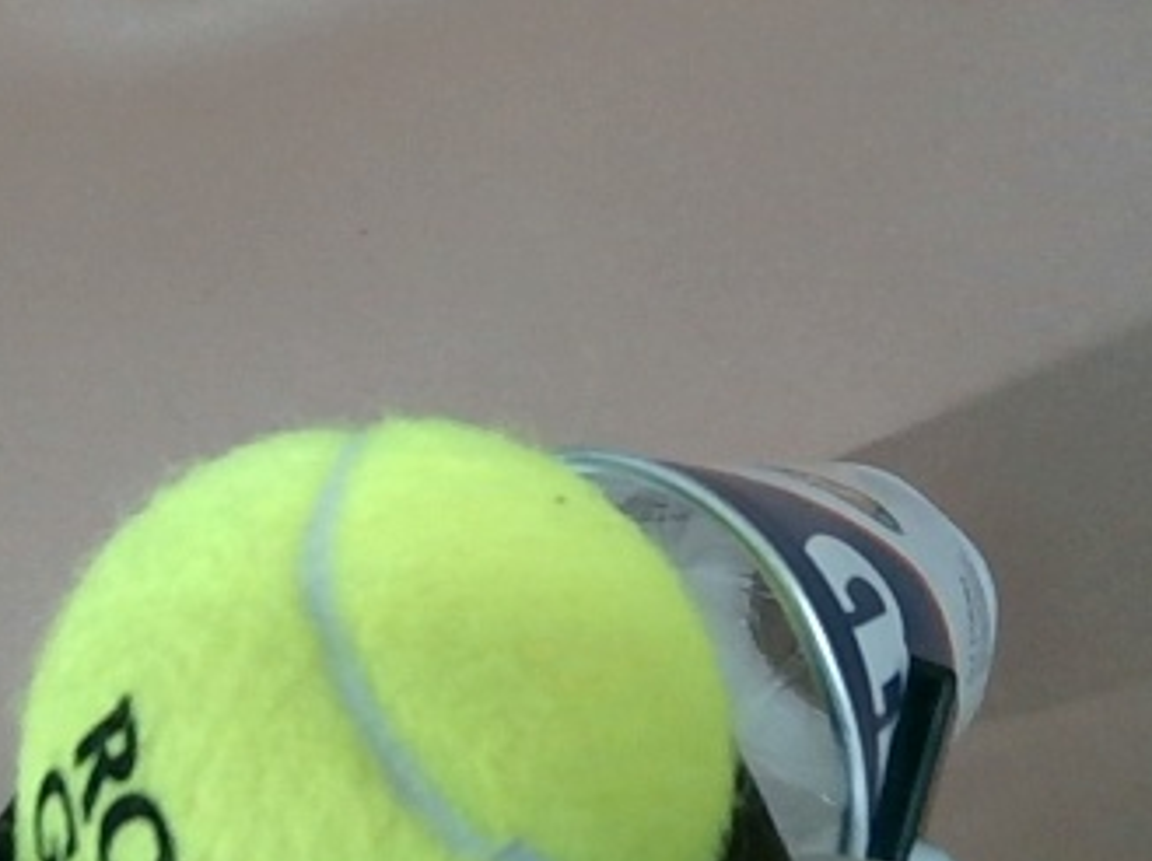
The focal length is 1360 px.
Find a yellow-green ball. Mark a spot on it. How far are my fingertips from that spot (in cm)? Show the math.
Where the fingertips would meet: at (398, 775), depth ≈ 16.4 cm
Yellow-green ball: at (383, 747), depth ≈ 10.3 cm
Forward = object depth − fingertip depth = 10.3 − 16.4 = -6.1 cm
Right of the fingertips ≈ 0.3 cm
Down from the fingertips ≈ -2.4 cm
Distance = √(forward² + right² + down²) = √((-6.1)² + 0.3² + (-2.4)²) = 6.6 cm
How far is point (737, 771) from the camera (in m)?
0.136
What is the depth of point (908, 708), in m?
0.179
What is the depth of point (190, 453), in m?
0.433
